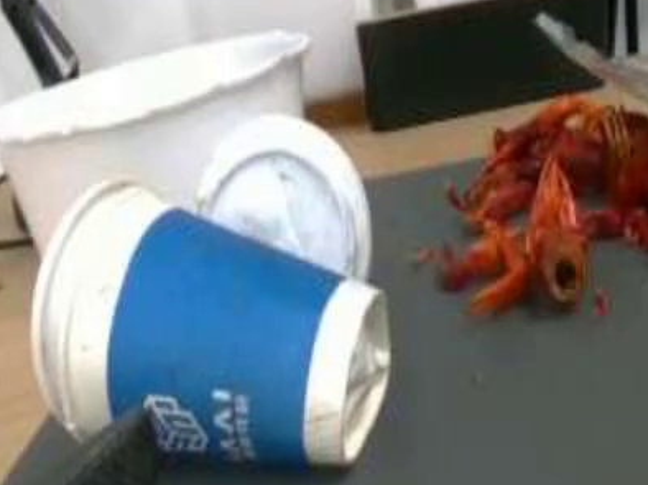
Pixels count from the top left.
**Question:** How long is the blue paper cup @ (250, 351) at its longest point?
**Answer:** approximately 142 mm

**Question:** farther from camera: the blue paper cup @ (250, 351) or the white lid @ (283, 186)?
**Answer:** the white lid

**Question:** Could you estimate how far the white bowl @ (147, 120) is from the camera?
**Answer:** approximately 461 mm

